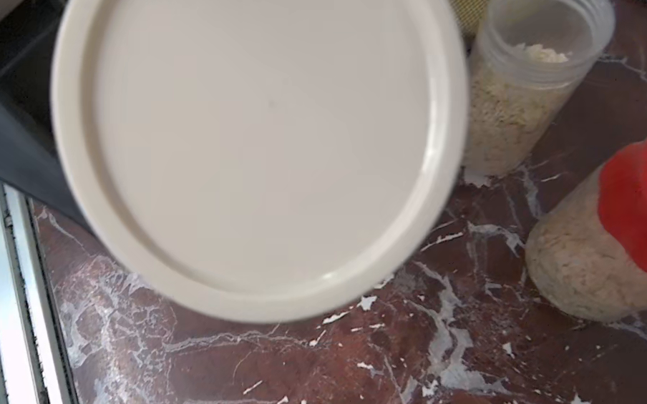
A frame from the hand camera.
Need depth of the spot at pixel (x=126, y=190) from the camera. Report lengths in m. 0.089
Could you check if the spot at pixel (x=532, y=97) is closer to the camera than 0.2 m? Yes or no? No.
camera to the spot at pixel (x=234, y=131) distance pls
Report lengths in m. 0.094
